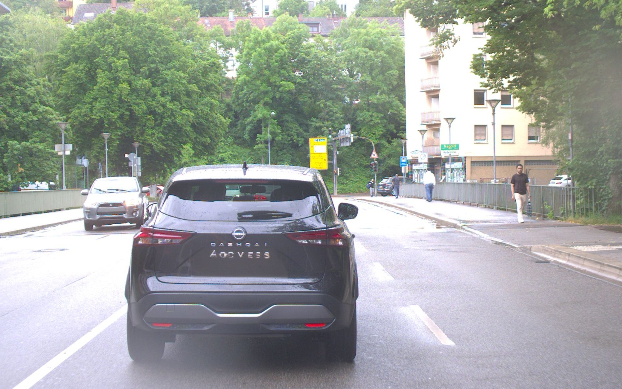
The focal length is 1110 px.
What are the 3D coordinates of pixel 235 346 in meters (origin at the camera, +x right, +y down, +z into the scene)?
(-0.53, 1.10, 7.93)

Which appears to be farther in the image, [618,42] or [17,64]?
[17,64]

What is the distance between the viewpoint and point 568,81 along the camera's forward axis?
31598 mm

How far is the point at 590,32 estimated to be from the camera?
3081 cm

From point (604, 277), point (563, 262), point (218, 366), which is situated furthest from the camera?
point (563, 262)

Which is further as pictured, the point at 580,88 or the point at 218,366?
the point at 580,88

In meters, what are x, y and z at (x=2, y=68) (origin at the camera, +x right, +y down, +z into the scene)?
(-20.80, -8.25, 75.38)

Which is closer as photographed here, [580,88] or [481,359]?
[481,359]

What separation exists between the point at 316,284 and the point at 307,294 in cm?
10

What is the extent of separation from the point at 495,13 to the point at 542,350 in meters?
22.9

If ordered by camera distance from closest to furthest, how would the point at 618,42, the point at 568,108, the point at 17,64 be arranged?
the point at 618,42 → the point at 568,108 → the point at 17,64

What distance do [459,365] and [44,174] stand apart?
68718 mm

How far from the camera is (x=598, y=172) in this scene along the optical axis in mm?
31347

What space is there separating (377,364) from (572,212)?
24.0 metres

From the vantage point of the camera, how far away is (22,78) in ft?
257

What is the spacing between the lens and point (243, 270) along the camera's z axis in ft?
26.0

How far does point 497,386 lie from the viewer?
8045 millimetres

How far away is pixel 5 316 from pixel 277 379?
551 centimetres

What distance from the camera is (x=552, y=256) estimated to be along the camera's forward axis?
20474mm

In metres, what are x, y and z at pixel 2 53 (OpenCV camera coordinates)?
(-20.93, -9.31, 75.86)

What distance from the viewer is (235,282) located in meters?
7.97

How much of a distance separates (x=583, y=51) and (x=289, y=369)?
26.2 m

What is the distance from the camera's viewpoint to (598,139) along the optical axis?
3167 centimetres
